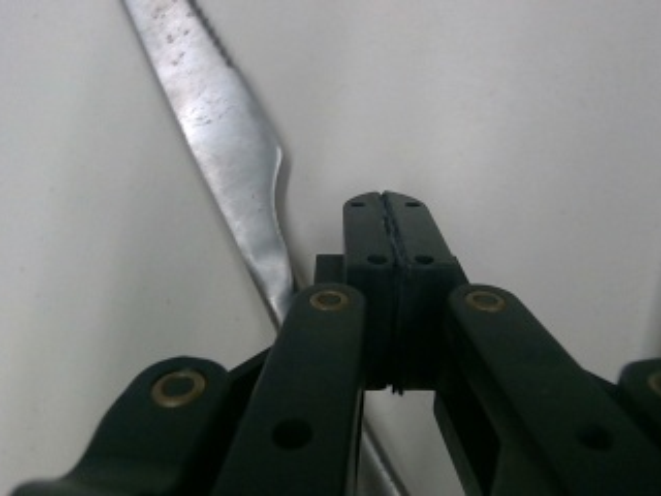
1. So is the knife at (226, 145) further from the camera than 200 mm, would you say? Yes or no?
no
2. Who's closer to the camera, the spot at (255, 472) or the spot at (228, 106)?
the spot at (255, 472)
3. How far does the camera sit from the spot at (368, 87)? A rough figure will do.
approximately 123 mm
